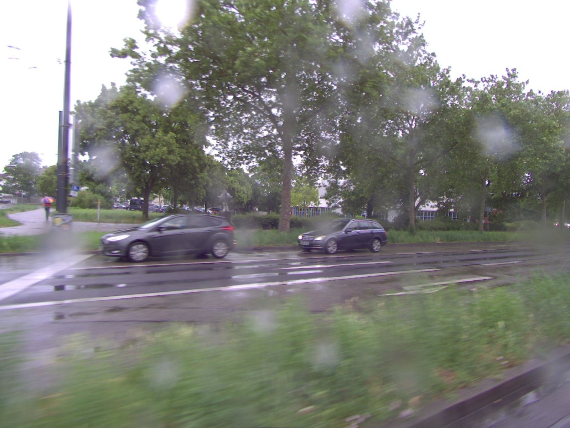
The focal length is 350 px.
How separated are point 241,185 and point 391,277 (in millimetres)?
69959

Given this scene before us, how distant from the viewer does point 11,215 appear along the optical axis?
24713 mm

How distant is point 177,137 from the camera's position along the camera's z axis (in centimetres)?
3579

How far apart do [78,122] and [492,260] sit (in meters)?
17.6

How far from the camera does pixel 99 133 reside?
29.4 m

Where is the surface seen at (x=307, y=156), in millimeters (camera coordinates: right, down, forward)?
(1628, -4087, 25863)

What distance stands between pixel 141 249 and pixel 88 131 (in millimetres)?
24746

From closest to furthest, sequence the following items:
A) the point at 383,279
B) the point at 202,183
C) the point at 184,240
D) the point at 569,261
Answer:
the point at 569,261
the point at 383,279
the point at 184,240
the point at 202,183

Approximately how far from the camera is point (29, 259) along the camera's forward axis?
455 inches

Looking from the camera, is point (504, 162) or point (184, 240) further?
point (504, 162)

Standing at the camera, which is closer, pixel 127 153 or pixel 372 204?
pixel 127 153

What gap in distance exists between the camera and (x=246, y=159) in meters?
19.3

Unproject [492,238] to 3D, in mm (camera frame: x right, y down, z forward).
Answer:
(17380, 1942, 29951)

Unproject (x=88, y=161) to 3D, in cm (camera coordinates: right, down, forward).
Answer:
(-1798, -463, 3149)

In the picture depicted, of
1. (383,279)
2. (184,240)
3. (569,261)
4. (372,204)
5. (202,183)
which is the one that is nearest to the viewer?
(569,261)

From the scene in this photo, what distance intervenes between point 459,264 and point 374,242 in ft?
15.6

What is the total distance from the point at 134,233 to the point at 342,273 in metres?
6.07

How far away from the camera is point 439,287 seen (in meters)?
4.49

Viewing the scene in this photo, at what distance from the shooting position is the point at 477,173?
31980mm

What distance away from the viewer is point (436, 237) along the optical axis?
24.7 meters

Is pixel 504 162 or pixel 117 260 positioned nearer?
pixel 117 260

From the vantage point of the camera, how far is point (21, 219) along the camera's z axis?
2475 cm

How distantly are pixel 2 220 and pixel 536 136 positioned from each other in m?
40.2
